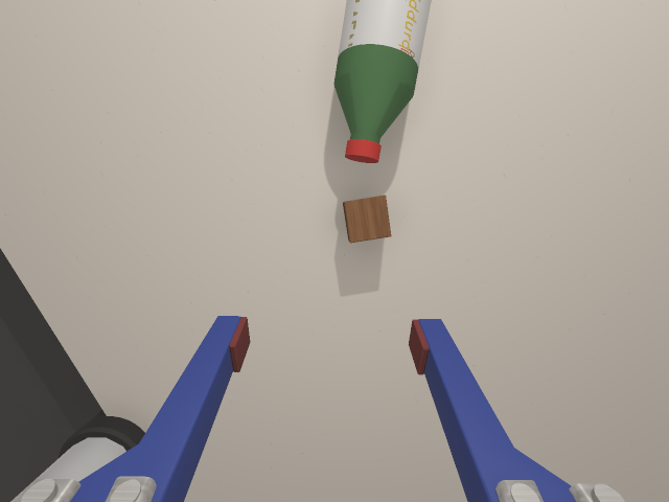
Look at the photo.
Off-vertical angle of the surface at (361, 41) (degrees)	60
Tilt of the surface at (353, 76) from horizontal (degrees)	44
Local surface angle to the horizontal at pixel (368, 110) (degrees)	30
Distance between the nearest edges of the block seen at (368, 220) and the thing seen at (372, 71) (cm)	3
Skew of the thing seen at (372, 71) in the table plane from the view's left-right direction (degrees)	81
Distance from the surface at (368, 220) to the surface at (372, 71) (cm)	11
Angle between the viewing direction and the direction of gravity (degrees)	7
